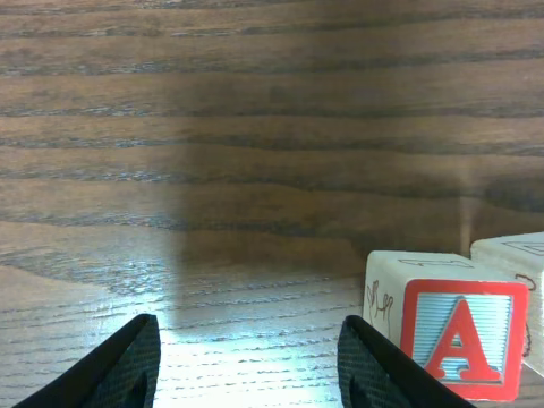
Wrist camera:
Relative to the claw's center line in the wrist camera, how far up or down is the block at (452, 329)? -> Go 0.7 cm up.
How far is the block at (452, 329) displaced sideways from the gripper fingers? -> I'd say 5.1 cm right.
